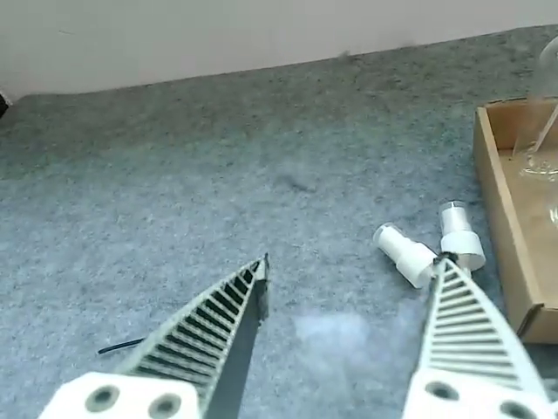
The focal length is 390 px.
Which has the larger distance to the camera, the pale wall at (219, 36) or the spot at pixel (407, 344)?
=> the pale wall at (219, 36)
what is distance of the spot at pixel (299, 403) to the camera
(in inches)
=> roughly 8.3 in
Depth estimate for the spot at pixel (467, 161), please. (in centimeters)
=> roughly 29.2 cm
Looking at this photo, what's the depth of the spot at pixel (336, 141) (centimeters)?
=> roughly 33.9 cm
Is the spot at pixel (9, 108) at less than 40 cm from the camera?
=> no
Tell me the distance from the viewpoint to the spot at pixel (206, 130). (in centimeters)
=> roughly 39.2 cm
